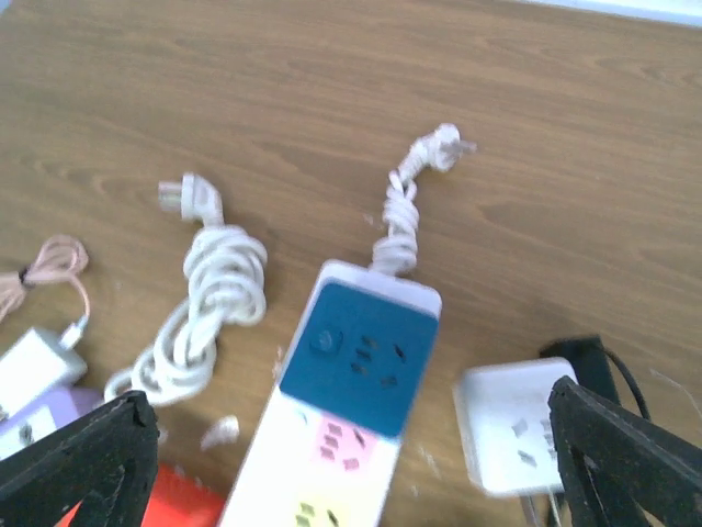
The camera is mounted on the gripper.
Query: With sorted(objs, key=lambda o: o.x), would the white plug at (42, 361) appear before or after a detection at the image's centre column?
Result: before
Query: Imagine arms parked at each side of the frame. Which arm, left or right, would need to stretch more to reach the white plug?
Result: right
